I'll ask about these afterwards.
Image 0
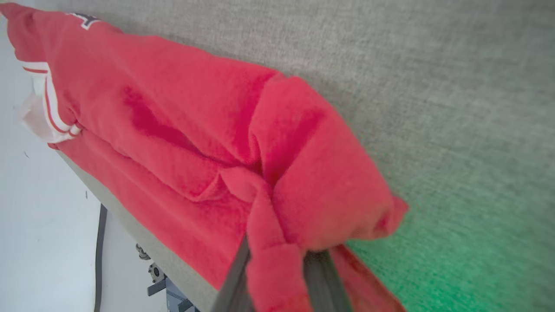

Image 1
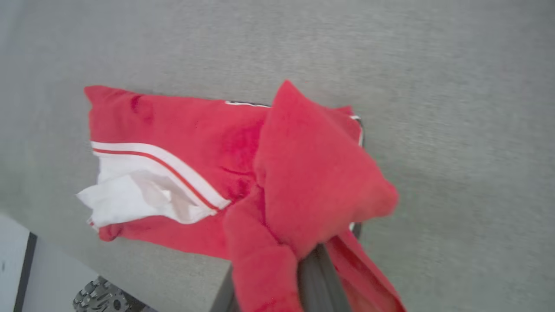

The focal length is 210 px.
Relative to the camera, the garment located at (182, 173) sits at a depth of 179 mm.
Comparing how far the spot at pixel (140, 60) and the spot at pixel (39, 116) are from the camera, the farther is the spot at pixel (39, 116).
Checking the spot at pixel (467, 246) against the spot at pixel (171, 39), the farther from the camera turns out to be the spot at pixel (171, 39).
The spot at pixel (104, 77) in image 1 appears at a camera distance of 262 mm.
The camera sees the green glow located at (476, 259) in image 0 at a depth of 65 mm.
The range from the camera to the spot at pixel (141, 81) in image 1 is 240 mm.
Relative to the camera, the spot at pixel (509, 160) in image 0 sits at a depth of 58 mm.
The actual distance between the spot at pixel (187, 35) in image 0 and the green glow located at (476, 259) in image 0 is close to 160 mm.
